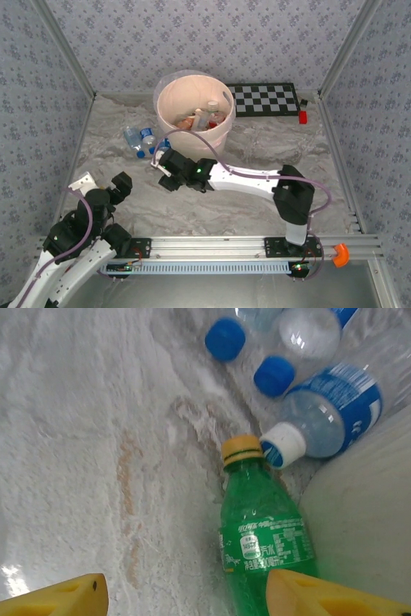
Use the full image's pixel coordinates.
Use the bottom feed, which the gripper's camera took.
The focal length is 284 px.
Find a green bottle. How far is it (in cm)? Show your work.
Pixel: (264, 551)
Edge pixels: (221, 550), (308, 534)
Apparent size = √((308 - 221)² + (550 - 534)²) = 88 px
True size ≈ 5.6 cm
Distance = focal length · true size / apparent size = 284 · 5.6 / 88 = 18.1 cm
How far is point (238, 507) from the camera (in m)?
0.182
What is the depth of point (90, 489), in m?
0.223
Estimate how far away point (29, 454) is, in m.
0.224
